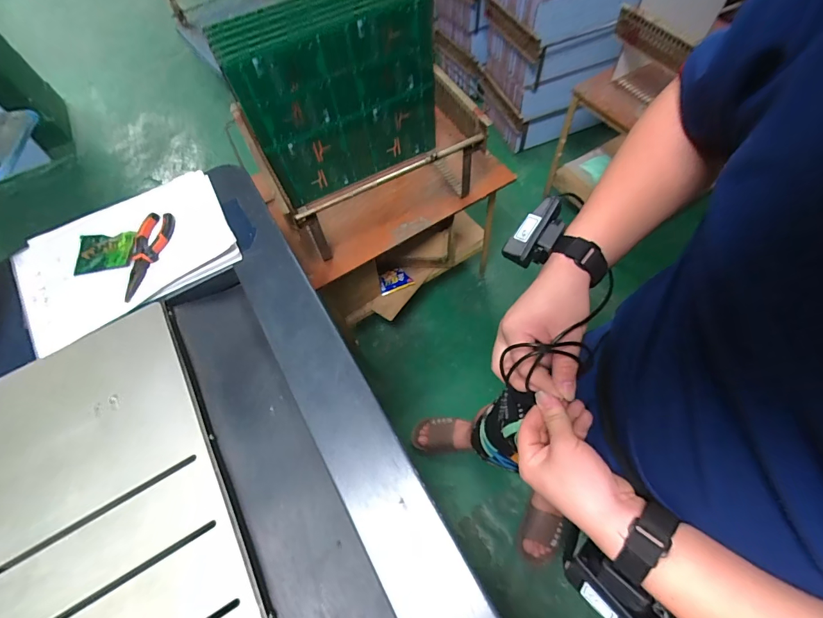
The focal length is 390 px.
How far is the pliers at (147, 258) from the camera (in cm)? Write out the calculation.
Edge pixels: (175, 219), (124, 301)
Real span across the line of sight: about 14.7 cm
Span in the image = sqrt((175 - 124)^2 + (301 - 219)^2) = 97 px
Depth = focal length * real span / span in the image = 390 * 14.7 / 97 = 59.1 cm
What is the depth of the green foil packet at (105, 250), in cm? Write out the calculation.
Edge pixels: (74, 274), (136, 232)
Real span across the line of sight: about 11.6 cm
Span in the image = sqrt((136 - 74)^2 + (274 - 232)^2) = 75 px
Depth = focal length * real span / span in the image = 390 * 11.6 / 75 = 60.3 cm
